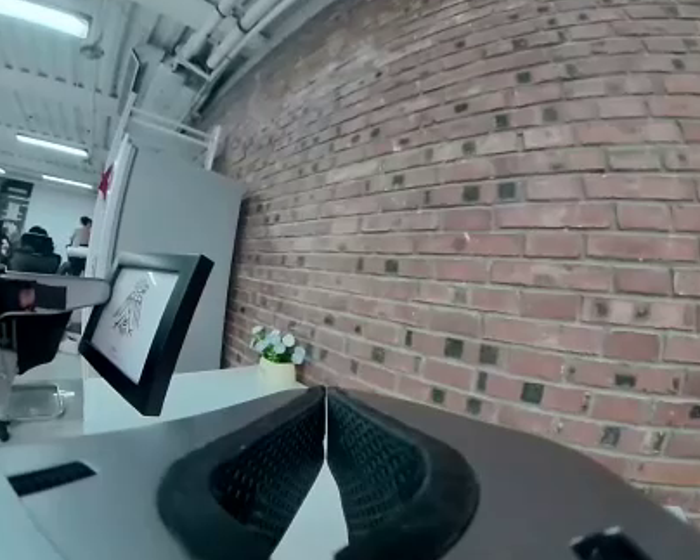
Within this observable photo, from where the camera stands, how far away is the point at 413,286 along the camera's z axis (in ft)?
2.072

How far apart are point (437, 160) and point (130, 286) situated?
0.661 metres

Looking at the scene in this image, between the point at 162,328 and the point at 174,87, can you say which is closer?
the point at 162,328

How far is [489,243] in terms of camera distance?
0.525m

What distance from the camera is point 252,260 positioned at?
109.6cm

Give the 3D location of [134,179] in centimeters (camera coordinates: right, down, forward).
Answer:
(-75.7, -34.9, 71.7)

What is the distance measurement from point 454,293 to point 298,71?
120.6 cm

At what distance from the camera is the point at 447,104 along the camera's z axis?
58.6 cm

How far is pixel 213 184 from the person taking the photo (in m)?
0.973

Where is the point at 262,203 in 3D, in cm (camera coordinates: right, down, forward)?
(-38.3, -33.5, 108.6)

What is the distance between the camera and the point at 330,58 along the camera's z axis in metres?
0.890

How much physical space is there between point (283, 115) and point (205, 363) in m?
1.179

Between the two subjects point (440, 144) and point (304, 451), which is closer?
point (304, 451)

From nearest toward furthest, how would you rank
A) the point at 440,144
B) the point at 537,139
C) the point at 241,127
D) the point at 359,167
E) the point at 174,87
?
1. the point at 537,139
2. the point at 440,144
3. the point at 359,167
4. the point at 241,127
5. the point at 174,87

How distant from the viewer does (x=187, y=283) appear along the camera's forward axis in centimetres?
16.7

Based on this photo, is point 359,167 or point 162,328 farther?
point 359,167

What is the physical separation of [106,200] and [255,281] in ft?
2.255

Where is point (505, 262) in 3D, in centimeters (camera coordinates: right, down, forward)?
(31.9, -3.3, 50.3)

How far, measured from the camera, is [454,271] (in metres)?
0.570

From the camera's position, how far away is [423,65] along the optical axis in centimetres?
62.7

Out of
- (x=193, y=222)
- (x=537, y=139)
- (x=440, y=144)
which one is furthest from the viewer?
(x=193, y=222)

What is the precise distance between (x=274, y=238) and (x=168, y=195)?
0.445m

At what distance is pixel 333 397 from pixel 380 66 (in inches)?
38.86
